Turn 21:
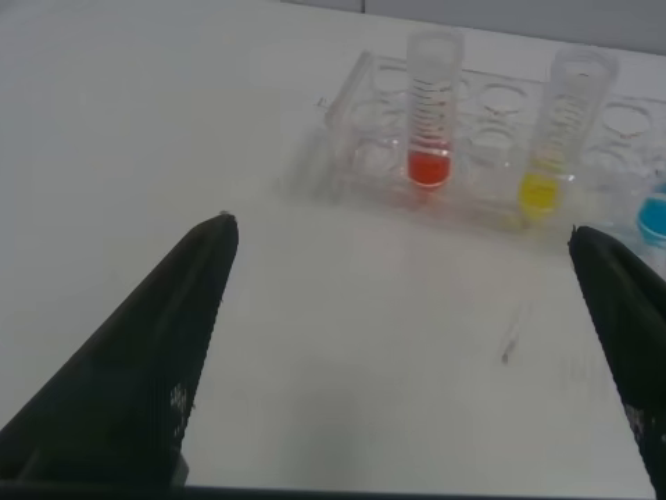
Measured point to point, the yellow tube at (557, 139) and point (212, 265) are 22.0 cm apart.
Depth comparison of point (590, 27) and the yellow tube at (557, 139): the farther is point (590, 27).
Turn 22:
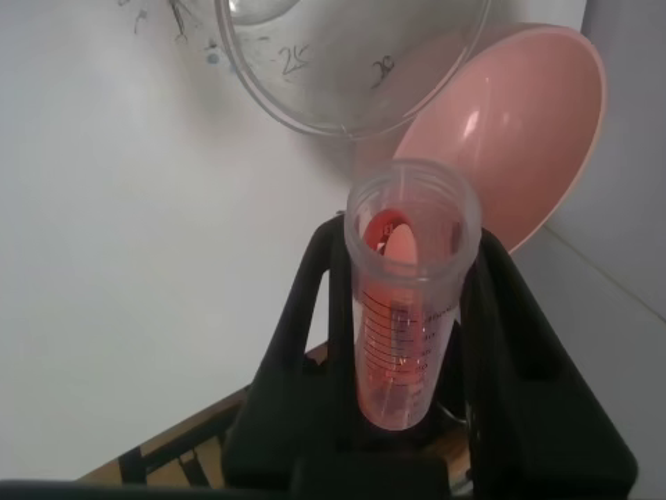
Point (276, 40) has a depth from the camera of 21.5 cm.
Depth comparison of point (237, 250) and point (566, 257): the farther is point (566, 257).
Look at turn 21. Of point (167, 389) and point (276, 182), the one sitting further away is point (276, 182).
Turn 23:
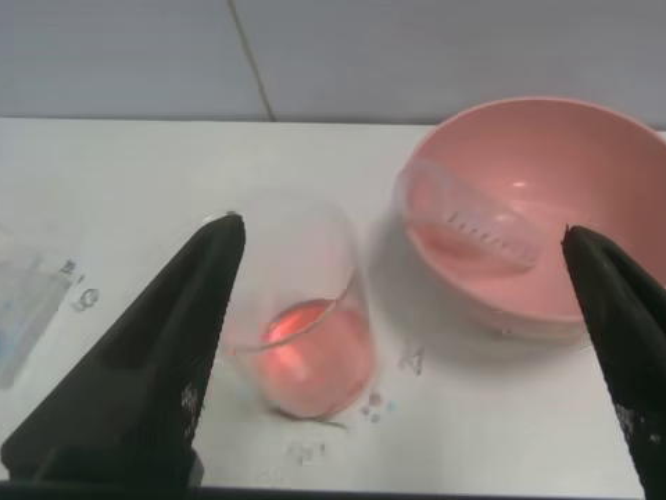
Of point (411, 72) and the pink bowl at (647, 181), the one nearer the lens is the pink bowl at (647, 181).
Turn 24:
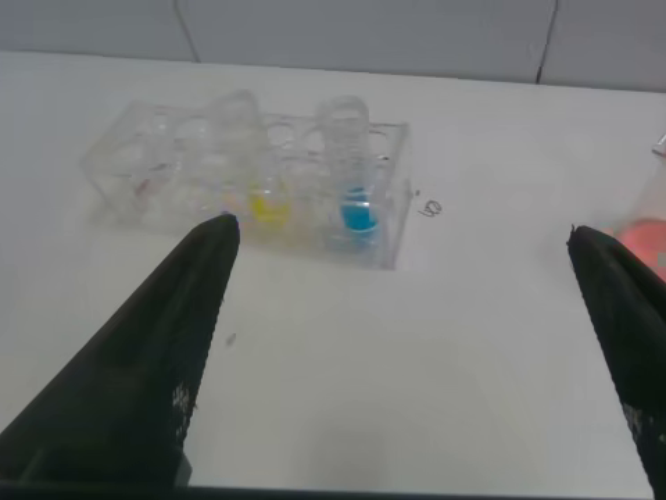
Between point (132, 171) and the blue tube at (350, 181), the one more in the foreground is the blue tube at (350, 181).
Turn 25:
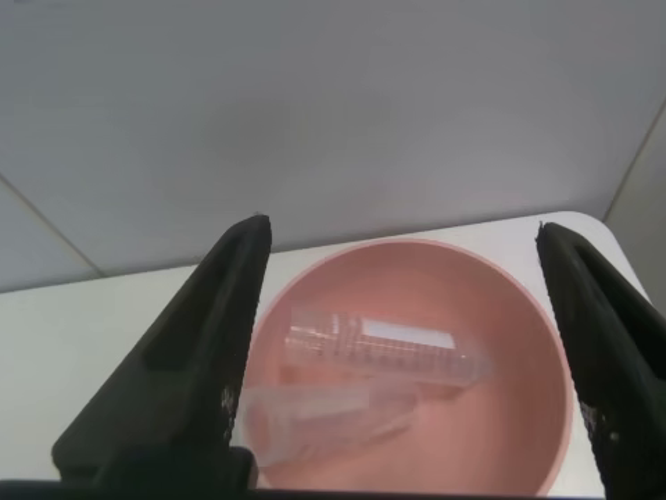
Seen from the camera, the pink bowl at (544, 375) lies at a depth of 20.1 cm.
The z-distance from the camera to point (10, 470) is 27.9 cm.
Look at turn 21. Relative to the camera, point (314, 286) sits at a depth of 29.8 cm.
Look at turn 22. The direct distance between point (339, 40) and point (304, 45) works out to 1.9 cm.
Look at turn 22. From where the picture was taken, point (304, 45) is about 22.2 cm away.
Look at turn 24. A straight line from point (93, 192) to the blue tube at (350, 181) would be 28.3 cm long.
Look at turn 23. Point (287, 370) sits 18.5 cm from the camera.
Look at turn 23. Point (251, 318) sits 30.1 cm from the camera.
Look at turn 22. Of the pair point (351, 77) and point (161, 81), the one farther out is point (351, 77).
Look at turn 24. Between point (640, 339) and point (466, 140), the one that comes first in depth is point (640, 339).
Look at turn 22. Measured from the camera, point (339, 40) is 22.8 cm away.
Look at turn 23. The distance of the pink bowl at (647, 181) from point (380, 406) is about 19.4 cm.
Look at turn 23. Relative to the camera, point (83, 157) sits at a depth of 43.1 cm.
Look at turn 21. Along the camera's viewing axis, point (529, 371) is 24.8 cm out.
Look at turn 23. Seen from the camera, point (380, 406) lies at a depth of 24.9 cm.
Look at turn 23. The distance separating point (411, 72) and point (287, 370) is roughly 25.5 cm.
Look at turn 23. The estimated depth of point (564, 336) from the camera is 20.6 cm.
